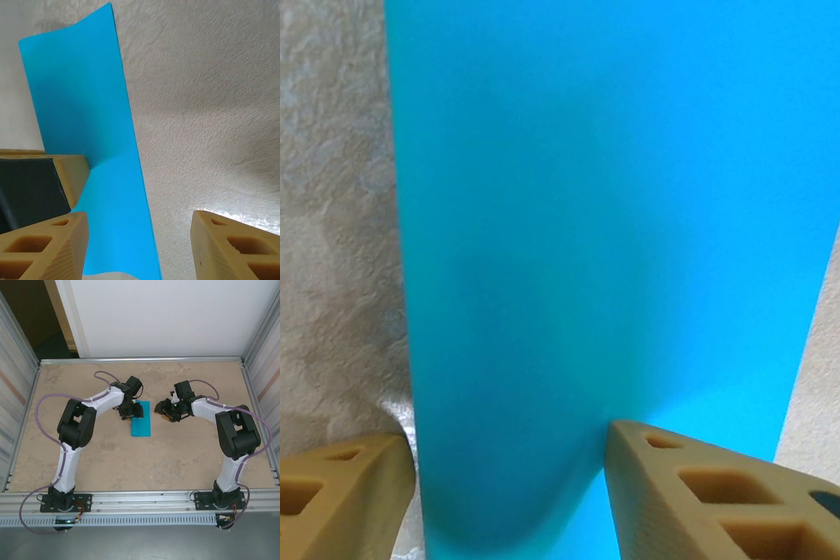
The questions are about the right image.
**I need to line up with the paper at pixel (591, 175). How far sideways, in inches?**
0.6 in to the right, more or less.

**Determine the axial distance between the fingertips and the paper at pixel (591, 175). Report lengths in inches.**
About 0.2 in.

